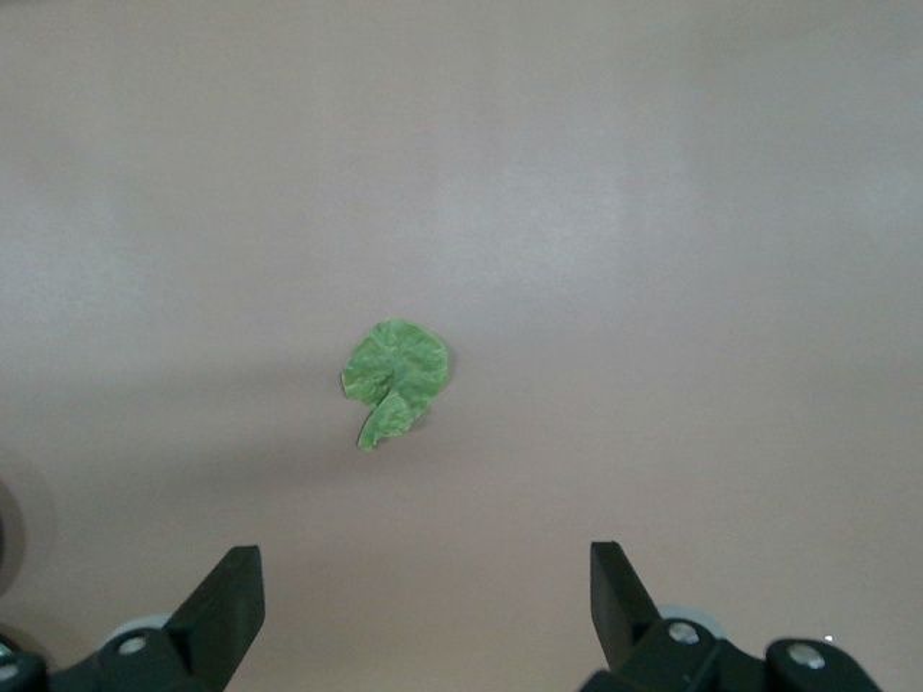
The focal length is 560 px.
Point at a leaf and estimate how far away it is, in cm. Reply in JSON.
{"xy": [395, 374], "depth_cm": 60.9}
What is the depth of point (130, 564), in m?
0.624
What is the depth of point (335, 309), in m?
0.603
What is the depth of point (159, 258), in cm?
59.1
